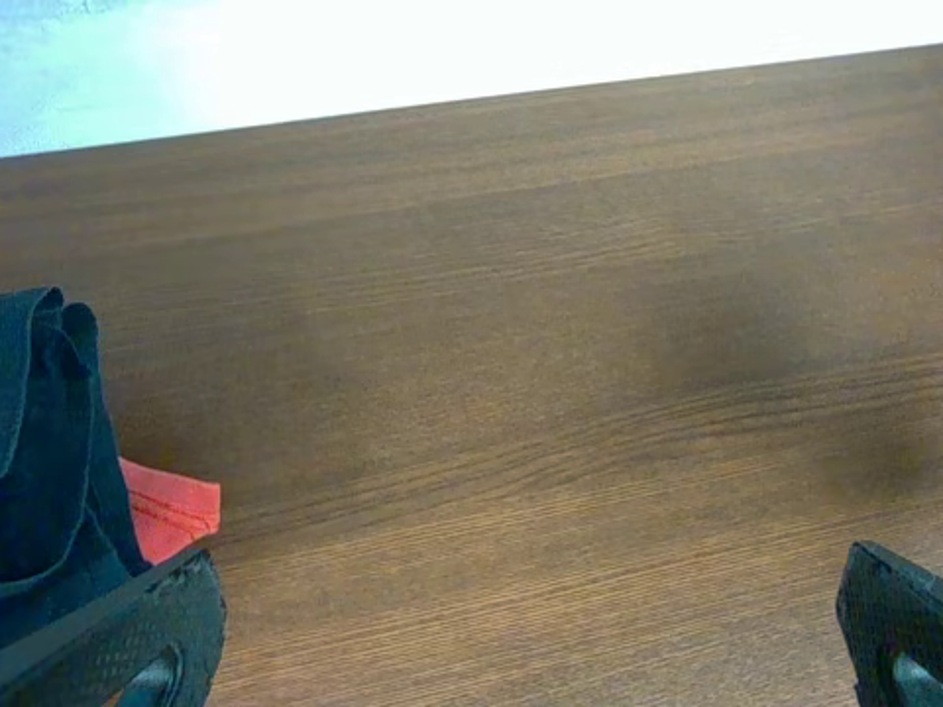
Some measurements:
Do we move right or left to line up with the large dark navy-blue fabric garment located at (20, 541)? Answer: Left
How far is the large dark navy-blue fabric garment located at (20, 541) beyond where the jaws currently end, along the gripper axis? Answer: Around 118 mm
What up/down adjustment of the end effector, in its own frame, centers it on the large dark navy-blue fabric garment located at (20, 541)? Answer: 101 mm down
